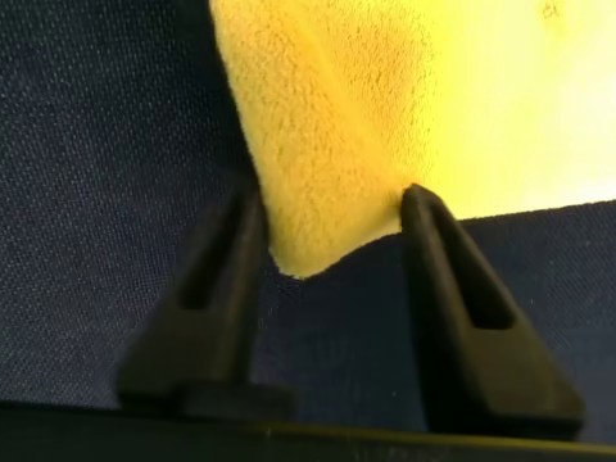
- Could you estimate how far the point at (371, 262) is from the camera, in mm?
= 148
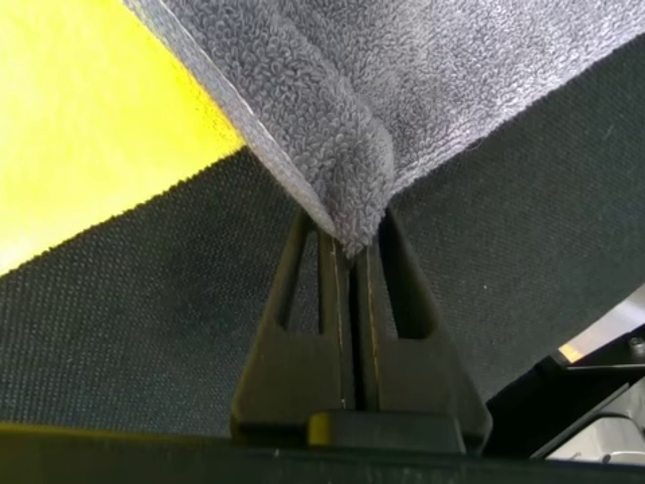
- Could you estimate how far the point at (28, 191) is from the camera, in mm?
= 98
